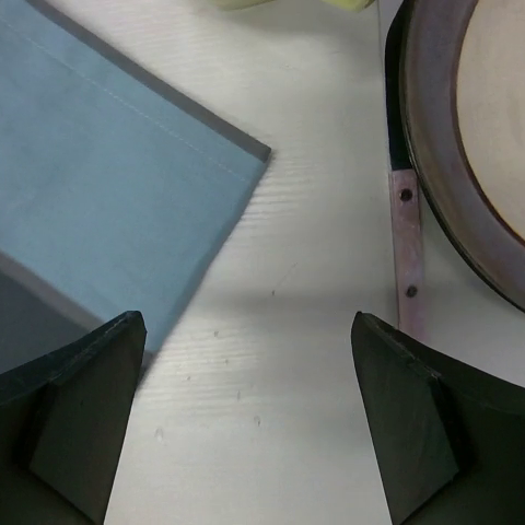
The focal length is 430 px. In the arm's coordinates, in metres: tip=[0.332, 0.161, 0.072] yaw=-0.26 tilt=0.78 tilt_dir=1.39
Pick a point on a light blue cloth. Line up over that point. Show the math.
Light blue cloth: at (36, 148)
Where the gripper would land: (258, 291)
Gap right in the picture ~ -0.112 m
Gap up in the picture ~ 0.073 m
Picture right, in the arm's axes = (cos(yaw), sin(yaw)) = (cos(-0.26), sin(-0.26)) = (0.966, -0.257)
Picture up, in the arm's axes = (-sin(yaw), cos(yaw)) = (0.257, 0.966)
Move = gap right * picture right + gap up * picture up = -0.112 * (0.966, -0.257) + 0.073 * (0.257, 0.966) = (-0.089, 0.099) m
New position = tip + move = (0.332, 0.161) + (-0.089, 0.099) = (0.243, 0.260) m
Length of the move = sqrt((-0.089)**2 + 0.099**2) = 0.133 m
Lined up already (within 0.02 m)? 0.133 >= 0.02, so no
